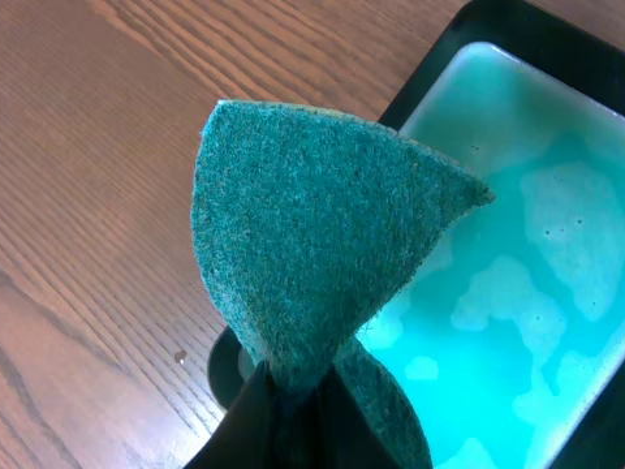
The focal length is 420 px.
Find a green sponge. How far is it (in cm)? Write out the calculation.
Location: (319, 235)
Edge pixels: (293, 389), (359, 118)
Span in pixels = sqrt((359 - 293)^2 + (389 - 118)^2) = 279 px
True span ≈ 5.7 cm
Distance from the camera = focal length * true span / span in pixels = 420 * 5.7 / 279 = 8.6 cm
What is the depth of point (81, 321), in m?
0.283
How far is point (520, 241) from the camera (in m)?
0.244
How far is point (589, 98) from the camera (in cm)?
24.4
